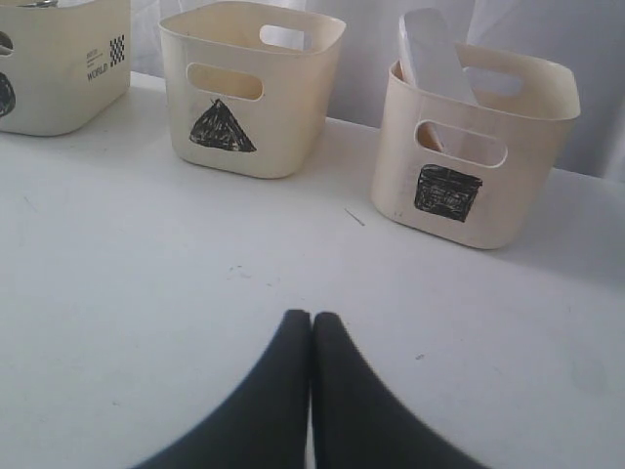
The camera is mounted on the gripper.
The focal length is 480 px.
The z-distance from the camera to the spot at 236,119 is 51 cm.
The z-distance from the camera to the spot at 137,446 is 28 cm.
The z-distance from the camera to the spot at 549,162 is 43 cm.
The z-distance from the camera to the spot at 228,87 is 52 cm.
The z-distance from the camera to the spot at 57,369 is 32 cm.
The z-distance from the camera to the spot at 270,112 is 50 cm.
